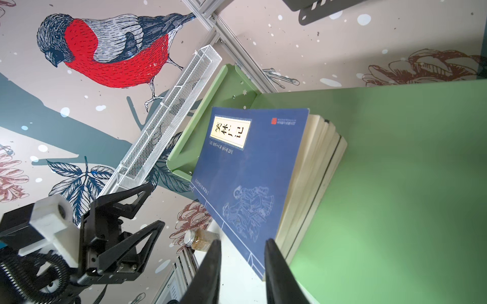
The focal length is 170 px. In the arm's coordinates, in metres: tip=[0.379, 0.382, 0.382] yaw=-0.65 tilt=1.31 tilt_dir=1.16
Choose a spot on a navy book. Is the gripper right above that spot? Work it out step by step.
Navy book: pixel (242, 173)
Going straight down, the gripper lands at: (311, 271)
Gap right in the picture: about -0.031 m
Gap up in the picture: about 0.080 m
Picture right, in the arm's axes = (cos(yaw), sin(yaw)) = (cos(-0.65), sin(-0.65)) = (0.796, -0.605)
Picture up, in the arm's axes = (-sin(yaw), cos(yaw)) = (0.605, 0.796)
Move = gap right * picture right + gap up * picture up = -0.031 * (0.796, -0.605) + 0.080 * (0.605, 0.796) = (0.024, 0.082) m
Goal = tip + move = (0.379, 0.382) + (0.024, 0.082) = (0.403, 0.464) m
Length of the move = sqrt(0.024^2 + 0.082^2) = 0.085 m
Lined up (within 0.02 m)? 0.085 >= 0.02, so no
